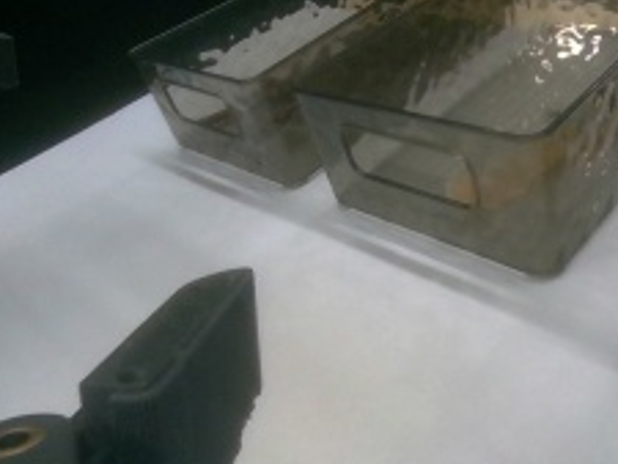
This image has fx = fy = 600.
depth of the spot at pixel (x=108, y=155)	52.3 centimetres
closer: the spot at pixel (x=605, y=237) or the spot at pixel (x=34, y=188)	The spot at pixel (x=605, y=237)
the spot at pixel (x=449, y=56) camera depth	39.2 centimetres
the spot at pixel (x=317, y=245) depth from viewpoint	33.7 centimetres
